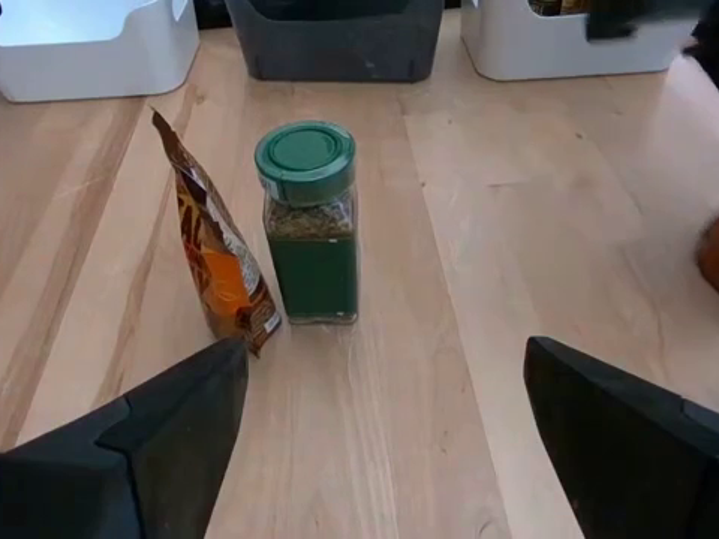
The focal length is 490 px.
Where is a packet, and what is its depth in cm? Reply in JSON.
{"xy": [219, 256], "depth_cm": 21.1}
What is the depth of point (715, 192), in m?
0.333
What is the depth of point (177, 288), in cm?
30.5
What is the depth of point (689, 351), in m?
0.257
